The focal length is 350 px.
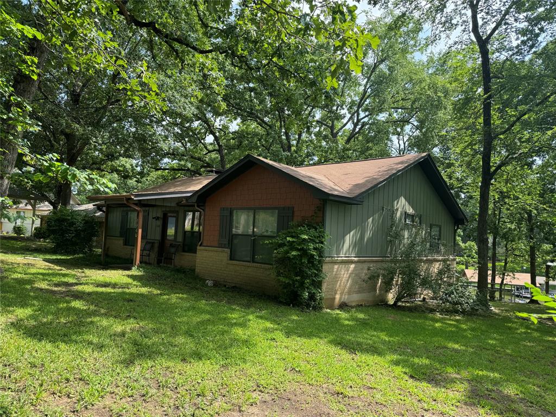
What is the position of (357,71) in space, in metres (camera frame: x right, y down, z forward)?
(0.74, -1.28, 3.24)

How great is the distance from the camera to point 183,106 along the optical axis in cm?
1570

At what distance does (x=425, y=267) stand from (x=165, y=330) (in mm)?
9469

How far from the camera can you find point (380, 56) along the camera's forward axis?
24.7 m

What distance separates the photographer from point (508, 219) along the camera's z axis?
21.0m

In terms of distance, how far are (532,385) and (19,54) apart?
9910 mm

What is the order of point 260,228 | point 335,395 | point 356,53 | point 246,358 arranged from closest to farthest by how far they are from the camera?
1. point 356,53
2. point 335,395
3. point 246,358
4. point 260,228

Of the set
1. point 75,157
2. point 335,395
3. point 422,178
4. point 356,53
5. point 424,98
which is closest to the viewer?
point 356,53

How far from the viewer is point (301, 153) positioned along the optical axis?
22484 millimetres

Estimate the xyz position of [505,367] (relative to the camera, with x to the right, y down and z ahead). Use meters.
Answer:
(3.50, 2.45, 5.34)

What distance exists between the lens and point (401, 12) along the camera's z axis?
13.2 meters

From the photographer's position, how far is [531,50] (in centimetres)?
1202

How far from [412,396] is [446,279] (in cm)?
750

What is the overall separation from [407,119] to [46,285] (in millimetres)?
26491

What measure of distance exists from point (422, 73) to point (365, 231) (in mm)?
21263

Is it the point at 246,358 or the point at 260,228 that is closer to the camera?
the point at 246,358

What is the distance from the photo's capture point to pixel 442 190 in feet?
42.7

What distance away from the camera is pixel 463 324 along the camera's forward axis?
880 centimetres

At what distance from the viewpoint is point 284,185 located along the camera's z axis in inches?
383

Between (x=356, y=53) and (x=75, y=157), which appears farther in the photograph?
(x=75, y=157)

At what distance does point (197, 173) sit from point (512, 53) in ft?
65.0

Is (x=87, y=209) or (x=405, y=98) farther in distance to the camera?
(x=405, y=98)

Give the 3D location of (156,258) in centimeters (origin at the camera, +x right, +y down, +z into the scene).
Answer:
(-507, 209, 1443)
